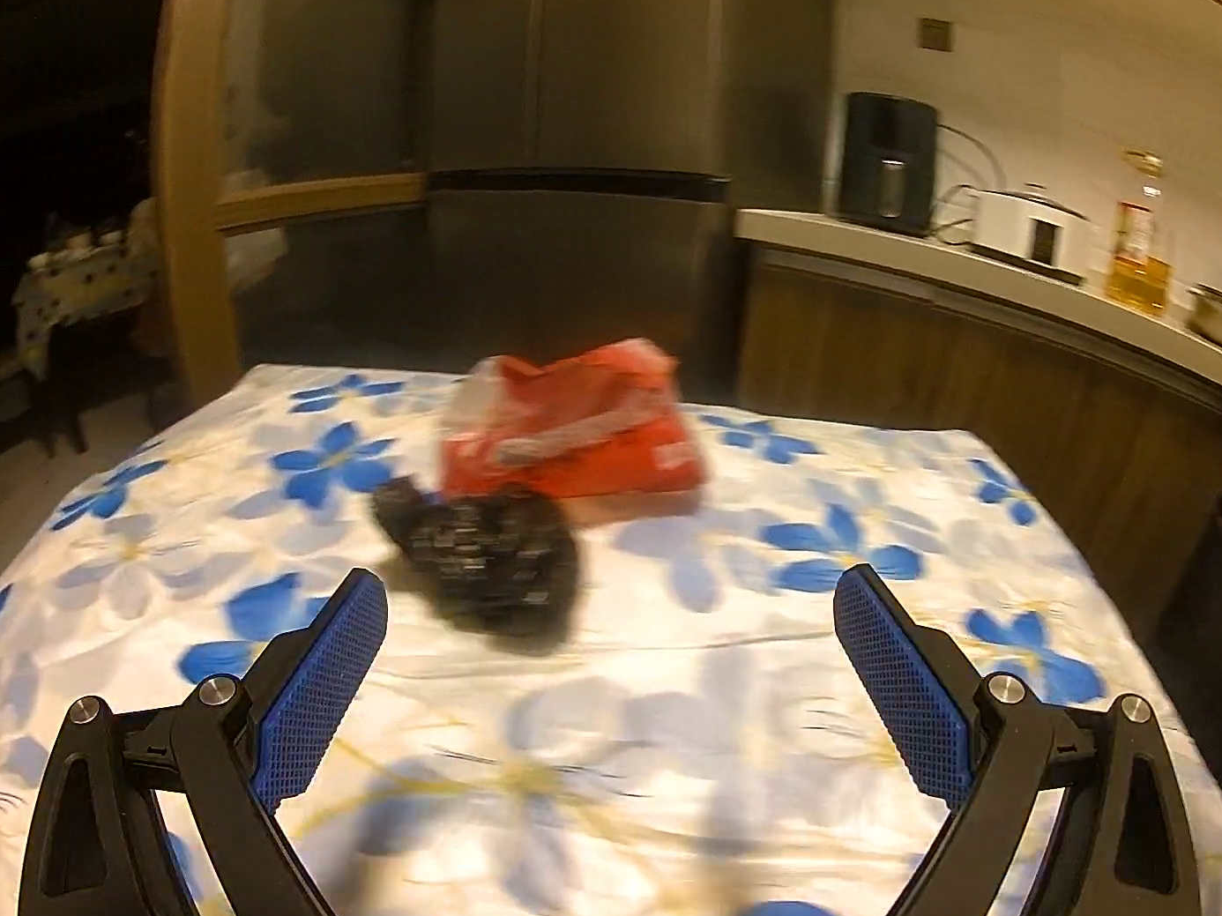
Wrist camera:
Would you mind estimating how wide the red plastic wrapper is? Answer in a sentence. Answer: To fit around the red plastic wrapper, the fingers should spread 7.4 cm.
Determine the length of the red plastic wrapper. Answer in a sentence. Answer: The overall length of the red plastic wrapper works out to 13.0 cm.
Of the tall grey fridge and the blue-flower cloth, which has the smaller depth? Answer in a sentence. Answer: Between the tall grey fridge and the blue-flower cloth, the one that comes first in depth is the blue-flower cloth.
